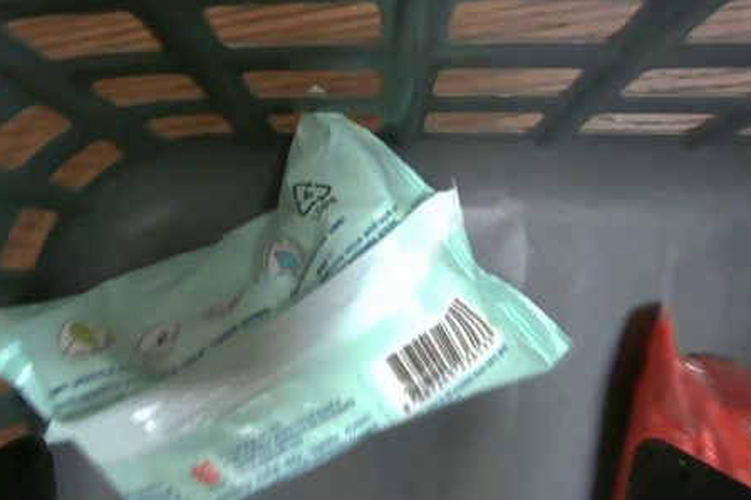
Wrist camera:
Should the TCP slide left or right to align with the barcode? Right
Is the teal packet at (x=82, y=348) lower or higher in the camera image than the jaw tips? Higher
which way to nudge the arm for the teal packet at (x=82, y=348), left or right Left
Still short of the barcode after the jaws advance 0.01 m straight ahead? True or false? True
